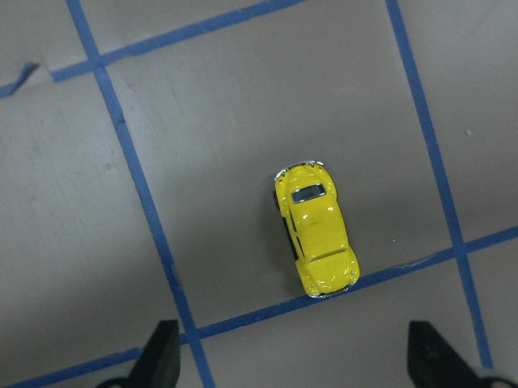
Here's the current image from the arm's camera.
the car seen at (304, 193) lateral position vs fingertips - Right by 2.0 centimetres.
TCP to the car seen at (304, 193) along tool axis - 12.1 centimetres.
